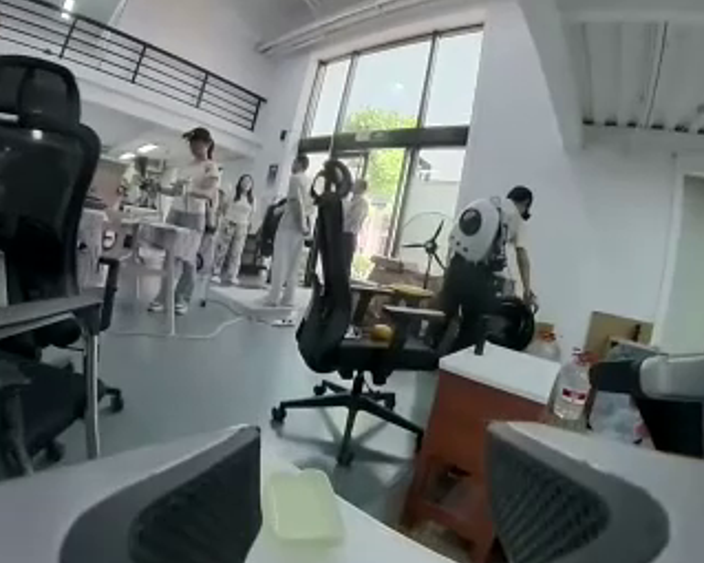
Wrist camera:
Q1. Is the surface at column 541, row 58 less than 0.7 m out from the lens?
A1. nope

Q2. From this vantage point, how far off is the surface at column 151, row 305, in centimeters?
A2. Roughly 267.0 cm.

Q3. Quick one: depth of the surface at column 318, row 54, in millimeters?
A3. The surface at column 318, row 54 sits about 5630 mm away.

